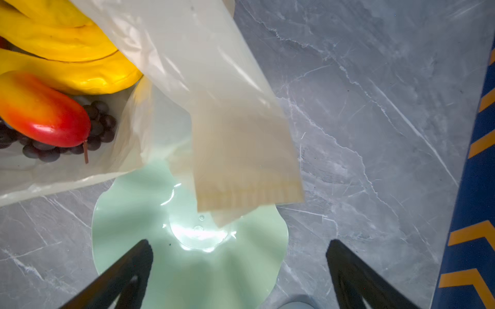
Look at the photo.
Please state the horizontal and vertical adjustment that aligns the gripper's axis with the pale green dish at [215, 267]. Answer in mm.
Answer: 37 left, 176 down
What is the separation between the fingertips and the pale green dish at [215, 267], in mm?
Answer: 204
